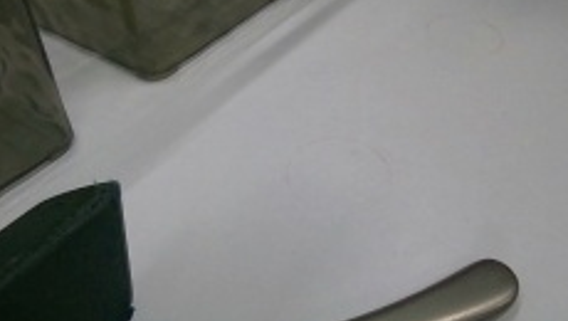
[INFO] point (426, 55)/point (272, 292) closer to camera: Point (272, 292)
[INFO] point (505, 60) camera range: 10.0 inches
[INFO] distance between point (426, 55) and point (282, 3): 3.2 inches
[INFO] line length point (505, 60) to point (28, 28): 8.0 inches
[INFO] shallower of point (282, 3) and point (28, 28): Point (28, 28)
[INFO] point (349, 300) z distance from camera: 6.5 inches
